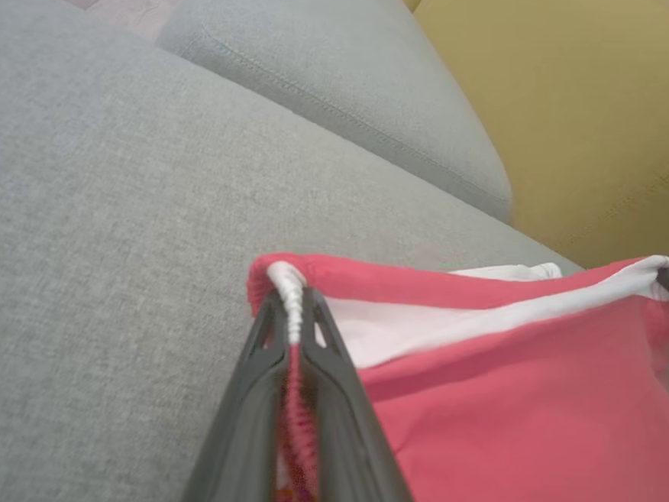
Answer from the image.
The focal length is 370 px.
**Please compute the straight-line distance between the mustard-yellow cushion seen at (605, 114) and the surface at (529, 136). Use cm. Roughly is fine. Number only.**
12

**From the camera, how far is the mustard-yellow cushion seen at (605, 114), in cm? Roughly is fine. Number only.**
60

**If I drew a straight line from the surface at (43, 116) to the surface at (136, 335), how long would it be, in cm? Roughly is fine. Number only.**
11

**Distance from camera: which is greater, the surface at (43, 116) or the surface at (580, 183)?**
surface at (580, 183)

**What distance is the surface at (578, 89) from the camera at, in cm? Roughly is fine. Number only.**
66

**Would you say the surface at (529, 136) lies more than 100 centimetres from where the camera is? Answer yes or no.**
No.

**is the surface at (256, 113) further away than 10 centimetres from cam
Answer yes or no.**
Yes.

